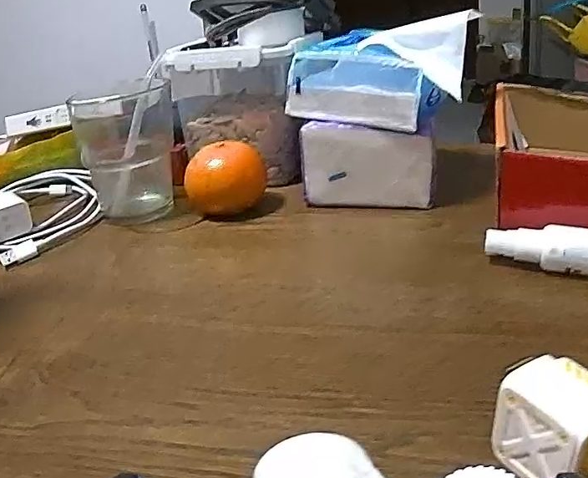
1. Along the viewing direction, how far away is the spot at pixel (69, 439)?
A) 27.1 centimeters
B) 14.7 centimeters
A)
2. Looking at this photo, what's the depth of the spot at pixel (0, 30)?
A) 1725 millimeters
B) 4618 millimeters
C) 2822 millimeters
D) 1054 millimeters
C)
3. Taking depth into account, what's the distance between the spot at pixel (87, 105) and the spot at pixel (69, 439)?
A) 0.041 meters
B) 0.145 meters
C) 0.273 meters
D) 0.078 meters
C)
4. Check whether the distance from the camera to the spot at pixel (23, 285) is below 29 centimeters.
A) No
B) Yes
A)
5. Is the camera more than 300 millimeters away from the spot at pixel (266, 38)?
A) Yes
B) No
A)
